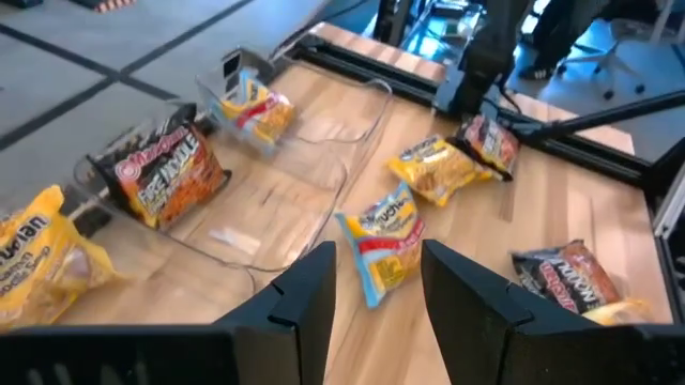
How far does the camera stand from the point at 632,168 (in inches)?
26.77

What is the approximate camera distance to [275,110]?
0.541 m

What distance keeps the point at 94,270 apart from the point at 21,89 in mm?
1905

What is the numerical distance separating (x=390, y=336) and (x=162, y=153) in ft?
1.106

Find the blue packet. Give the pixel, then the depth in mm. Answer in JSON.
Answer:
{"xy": [382, 241], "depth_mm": 430}

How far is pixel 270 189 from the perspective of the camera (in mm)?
507

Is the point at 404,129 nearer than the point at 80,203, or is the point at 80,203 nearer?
the point at 80,203

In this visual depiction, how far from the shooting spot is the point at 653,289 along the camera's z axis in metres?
0.506

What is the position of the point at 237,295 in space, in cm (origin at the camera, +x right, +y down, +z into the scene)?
(-12.4, 11.6, 39.7)

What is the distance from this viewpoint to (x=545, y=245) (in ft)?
1.725

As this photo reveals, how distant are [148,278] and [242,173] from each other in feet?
0.632

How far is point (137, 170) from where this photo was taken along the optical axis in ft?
1.234

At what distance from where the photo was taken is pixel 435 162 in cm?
54.1

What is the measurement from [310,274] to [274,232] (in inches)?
15.40

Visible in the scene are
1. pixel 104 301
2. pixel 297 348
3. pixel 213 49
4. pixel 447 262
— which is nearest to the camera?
pixel 297 348

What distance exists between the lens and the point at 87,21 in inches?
81.51

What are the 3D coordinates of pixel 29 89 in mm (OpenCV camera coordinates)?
(-1511, -506, 1638)

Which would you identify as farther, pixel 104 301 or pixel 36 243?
pixel 104 301
